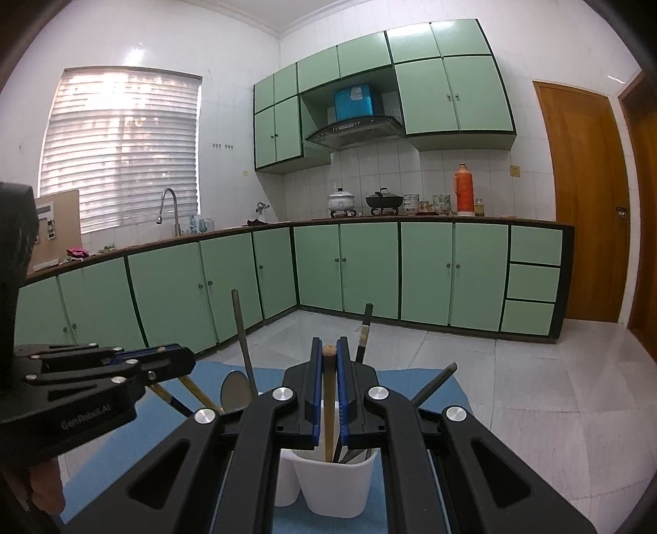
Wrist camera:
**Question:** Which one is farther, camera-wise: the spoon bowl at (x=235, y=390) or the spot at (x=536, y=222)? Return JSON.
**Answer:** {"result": "spot at (x=536, y=222)"}

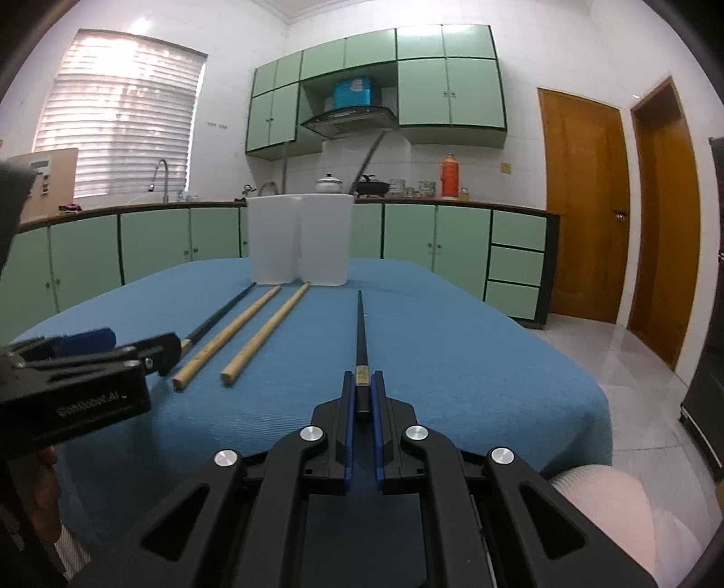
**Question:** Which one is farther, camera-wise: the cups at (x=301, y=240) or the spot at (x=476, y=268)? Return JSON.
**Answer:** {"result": "spot at (x=476, y=268)"}

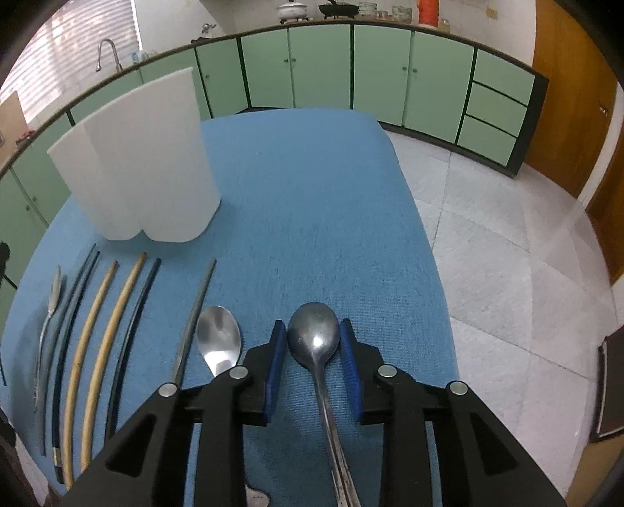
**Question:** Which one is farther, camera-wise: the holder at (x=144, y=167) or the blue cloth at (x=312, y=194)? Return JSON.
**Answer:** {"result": "blue cloth"}

